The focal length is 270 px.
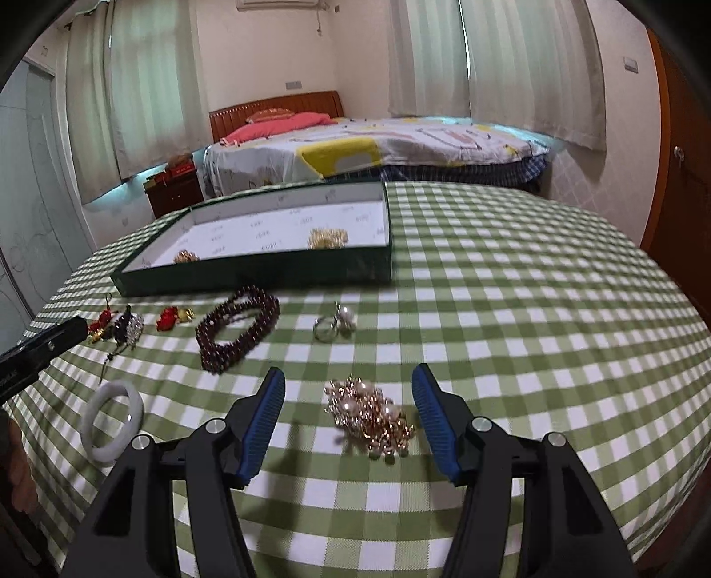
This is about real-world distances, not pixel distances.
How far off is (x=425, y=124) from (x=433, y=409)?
59.06 inches

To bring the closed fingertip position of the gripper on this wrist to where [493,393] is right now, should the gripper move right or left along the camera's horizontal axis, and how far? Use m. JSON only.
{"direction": "right", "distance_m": 0.081}

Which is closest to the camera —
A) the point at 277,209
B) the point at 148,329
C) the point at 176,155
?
the point at 148,329

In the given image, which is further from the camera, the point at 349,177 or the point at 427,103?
the point at 427,103

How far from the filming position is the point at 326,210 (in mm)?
359

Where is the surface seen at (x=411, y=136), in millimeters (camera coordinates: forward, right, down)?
(738, 210, -543)

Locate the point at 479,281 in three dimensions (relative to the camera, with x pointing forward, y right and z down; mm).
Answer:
(210, 112, -20)

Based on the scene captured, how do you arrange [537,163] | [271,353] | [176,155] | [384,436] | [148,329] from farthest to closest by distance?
[176,155]
[537,163]
[148,329]
[271,353]
[384,436]

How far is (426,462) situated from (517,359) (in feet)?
0.285

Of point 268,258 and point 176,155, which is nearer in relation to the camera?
point 268,258

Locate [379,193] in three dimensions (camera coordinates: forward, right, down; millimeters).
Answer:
(363, 47, -159)

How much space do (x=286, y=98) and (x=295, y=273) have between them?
2.802 m

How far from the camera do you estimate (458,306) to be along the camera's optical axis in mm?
189

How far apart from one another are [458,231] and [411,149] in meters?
0.533

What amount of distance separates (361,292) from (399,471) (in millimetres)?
137

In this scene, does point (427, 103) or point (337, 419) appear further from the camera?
point (427, 103)

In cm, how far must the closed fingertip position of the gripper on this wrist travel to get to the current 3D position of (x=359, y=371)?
2.8

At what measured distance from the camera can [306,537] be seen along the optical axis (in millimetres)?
84

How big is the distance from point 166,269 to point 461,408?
0.268 meters

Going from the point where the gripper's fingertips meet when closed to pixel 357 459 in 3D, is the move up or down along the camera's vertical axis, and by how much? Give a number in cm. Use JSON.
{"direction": "down", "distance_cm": 3.7}

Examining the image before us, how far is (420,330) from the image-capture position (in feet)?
0.577

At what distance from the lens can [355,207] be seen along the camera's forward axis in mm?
357

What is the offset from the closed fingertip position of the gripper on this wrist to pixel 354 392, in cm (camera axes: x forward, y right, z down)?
(0.6, 0.3, 0.8)

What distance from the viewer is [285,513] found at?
9.4 cm

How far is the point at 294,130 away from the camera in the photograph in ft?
5.940

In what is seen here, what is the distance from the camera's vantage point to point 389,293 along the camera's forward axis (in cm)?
21.0

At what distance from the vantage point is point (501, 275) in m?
0.212
